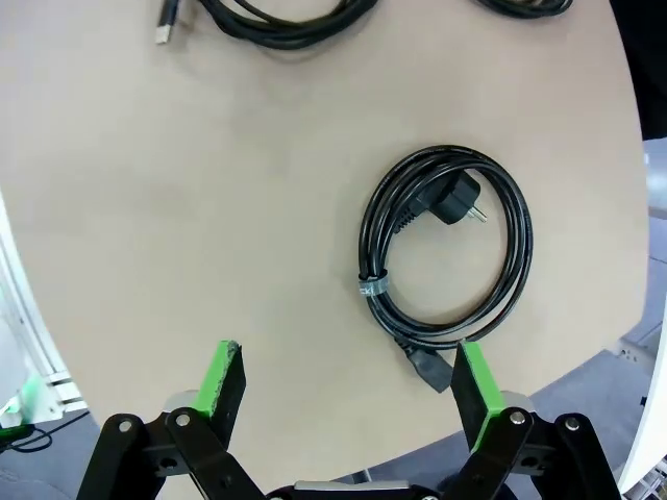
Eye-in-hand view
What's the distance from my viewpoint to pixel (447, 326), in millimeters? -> 283 mm
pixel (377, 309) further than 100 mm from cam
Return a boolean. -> true
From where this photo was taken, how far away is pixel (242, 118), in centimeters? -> 22.7 cm
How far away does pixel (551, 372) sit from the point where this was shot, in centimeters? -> 33.6 cm
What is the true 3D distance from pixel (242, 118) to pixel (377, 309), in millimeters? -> 158 mm
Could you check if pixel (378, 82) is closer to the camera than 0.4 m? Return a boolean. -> true
